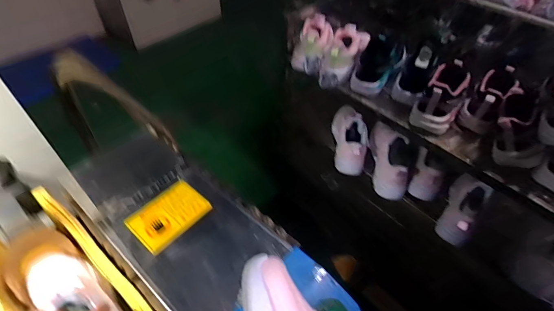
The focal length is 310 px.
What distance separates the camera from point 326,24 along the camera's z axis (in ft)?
2.699

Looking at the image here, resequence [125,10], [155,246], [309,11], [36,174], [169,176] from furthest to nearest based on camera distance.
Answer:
1. [125,10]
2. [309,11]
3. [36,174]
4. [169,176]
5. [155,246]

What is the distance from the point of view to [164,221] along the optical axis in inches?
20.89

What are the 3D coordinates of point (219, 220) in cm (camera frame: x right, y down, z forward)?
(-9.8, 11.2, 53.6)

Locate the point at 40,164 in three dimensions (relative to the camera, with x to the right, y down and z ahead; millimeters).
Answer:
(-494, 18, 657)

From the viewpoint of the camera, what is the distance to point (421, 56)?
685mm

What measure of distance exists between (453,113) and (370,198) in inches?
16.97

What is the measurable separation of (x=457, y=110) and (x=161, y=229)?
64.8 centimetres

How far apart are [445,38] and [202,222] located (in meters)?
1.180

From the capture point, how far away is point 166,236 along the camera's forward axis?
51.7 cm

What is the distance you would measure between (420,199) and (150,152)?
26.20 inches

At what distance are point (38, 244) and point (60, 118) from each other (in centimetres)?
45.6

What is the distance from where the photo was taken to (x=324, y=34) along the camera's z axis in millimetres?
823

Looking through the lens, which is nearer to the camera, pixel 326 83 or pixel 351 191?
pixel 326 83

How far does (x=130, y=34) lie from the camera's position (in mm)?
2501

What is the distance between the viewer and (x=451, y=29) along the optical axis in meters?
1.119

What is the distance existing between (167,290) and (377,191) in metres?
0.578

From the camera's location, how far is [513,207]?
66.6cm

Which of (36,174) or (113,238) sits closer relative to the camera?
(113,238)

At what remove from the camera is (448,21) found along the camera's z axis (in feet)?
3.557

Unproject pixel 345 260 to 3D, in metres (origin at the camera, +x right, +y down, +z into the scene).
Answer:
(0.276, 0.422, 1.264)

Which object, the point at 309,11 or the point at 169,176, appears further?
the point at 309,11

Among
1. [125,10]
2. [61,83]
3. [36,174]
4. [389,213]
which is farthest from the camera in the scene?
[125,10]
